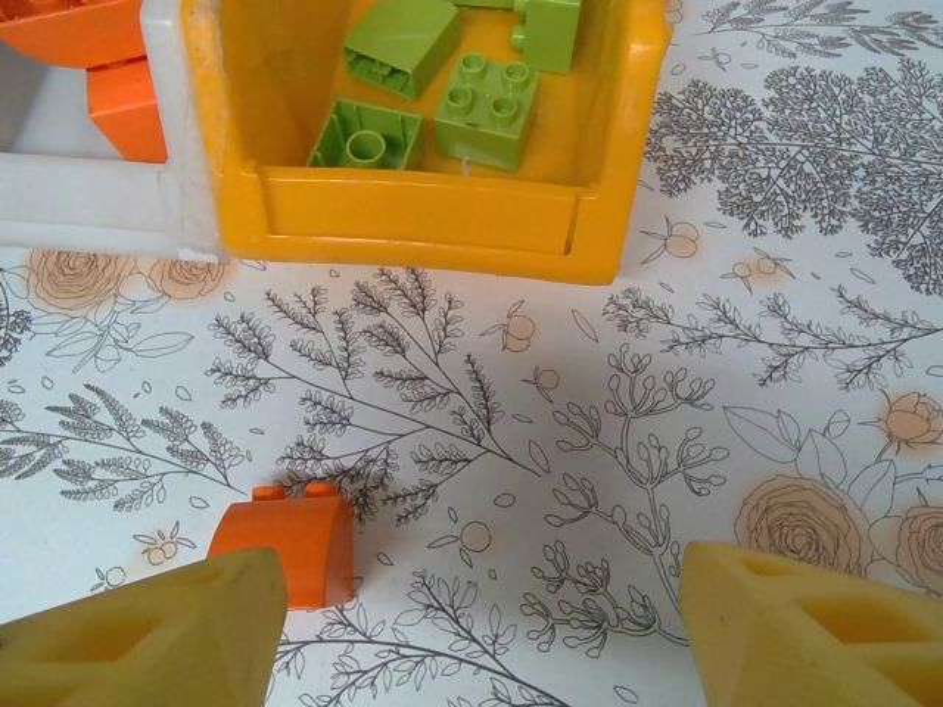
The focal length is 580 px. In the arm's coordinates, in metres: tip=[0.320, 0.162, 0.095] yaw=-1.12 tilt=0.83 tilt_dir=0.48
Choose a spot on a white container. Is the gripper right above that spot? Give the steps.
White container: at (69, 192)
Where the gripper would land: (490, 580)
Offset right in the picture ~ -0.123 m
Offset up in the picture ~ 0.109 m
Picture right, in the arm's axes = (cos(yaw), sin(yaw)) = (cos(-1.12), sin(-1.12)) = (0.436, -0.900)
Picture up, in the arm's axes = (-sin(yaw), cos(yaw)) = (0.900, 0.436)
Move = offset right * picture right + offset up * picture up = -0.123 * (0.436, -0.900) + 0.109 * (0.900, 0.436) = (0.044, 0.158) m
Target = tip + move = (0.320, 0.162) + (0.044, 0.158) = (0.364, 0.320) m
Length of the move = sqrt(0.044**2 + 0.158**2) = 0.164 m
Lined up (within 0.02 m)? 0.164 >= 0.02, so no
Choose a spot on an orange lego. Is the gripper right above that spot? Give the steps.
Orange lego: at (310, 530)
Where the gripper would land: (490, 580)
Offset right in the picture ~ -0.046 m
Offset up in the picture ~ 0.012 m
Picture right, in the arm's axes = (cos(yaw), sin(yaw)) = (cos(-1.12), sin(-1.12)) = (0.436, -0.900)
Picture up, in the arm's axes = (-sin(yaw), cos(yaw)) = (0.900, 0.436)
Move = offset right * picture right + offset up * picture up = -0.046 * (0.436, -0.900) + 0.012 * (0.900, 0.436) = (-0.009, 0.047) m
Target = tip + move = (0.320, 0.162) + (-0.009, 0.047) = (0.311, 0.209) m
Length of the move = sqrt((-0.009)**2 + 0.047**2) = 0.048 m
Lined up (within 0.02 m)? 0.048 >= 0.02, so no
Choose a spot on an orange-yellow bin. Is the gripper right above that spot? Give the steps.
Orange-yellow bin: at (267, 62)
Where the gripper would land: (490, 580)
Offset right in the picture ~ -0.063 m
Offset up in the picture ~ 0.144 m
Picture right, in the arm's axes = (cos(yaw), sin(yaw)) = (cos(-1.12), sin(-1.12)) = (0.436, -0.900)
Picture up, in the arm's axes = (-sin(yaw), cos(yaw)) = (0.900, 0.436)
Move = offset right * picture right + offset up * picture up = -0.063 * (0.436, -0.900) + 0.144 * (0.900, 0.436) = (0.102, 0.119) m
Target = tip + move = (0.320, 0.162) + (0.102, 0.119) = (0.422, 0.281) m
Length of the move = sqrt(0.102**2 + 0.119**2) = 0.157 m
Lined up (within 0.02 m)? 0.157 >= 0.02, so no
